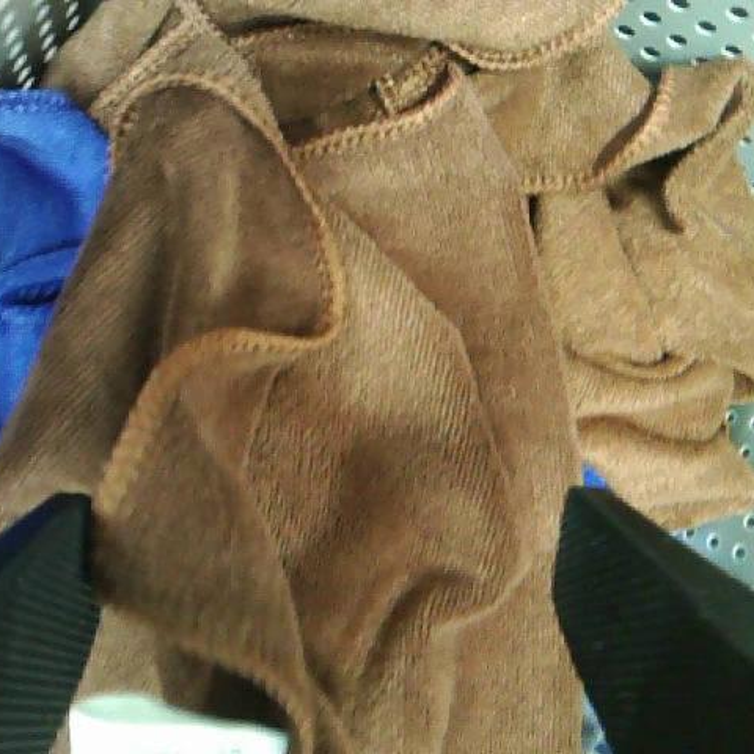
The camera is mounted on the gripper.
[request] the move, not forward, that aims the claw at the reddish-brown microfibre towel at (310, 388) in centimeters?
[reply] left 0.3 cm / up 0.1 cm
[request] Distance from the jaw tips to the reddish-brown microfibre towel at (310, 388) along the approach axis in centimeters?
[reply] ~5.8 cm
